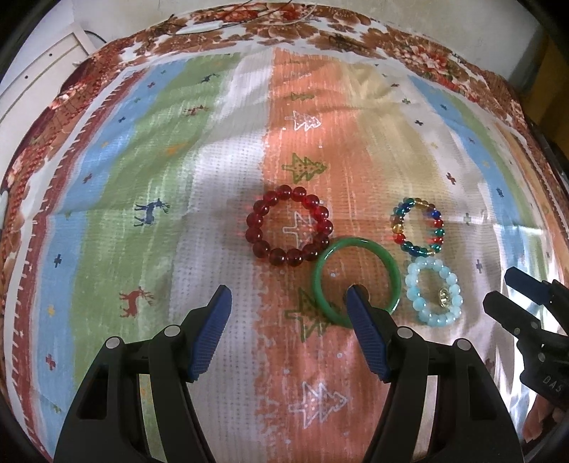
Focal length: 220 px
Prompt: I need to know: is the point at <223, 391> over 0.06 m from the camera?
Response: Yes.

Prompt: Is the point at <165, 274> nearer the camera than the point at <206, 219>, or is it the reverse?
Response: point at <165, 274>

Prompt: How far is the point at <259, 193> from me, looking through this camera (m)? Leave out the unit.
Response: 0.187

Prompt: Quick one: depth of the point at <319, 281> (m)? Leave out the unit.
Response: 0.157

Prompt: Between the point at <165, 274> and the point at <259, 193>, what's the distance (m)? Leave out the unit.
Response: 0.104

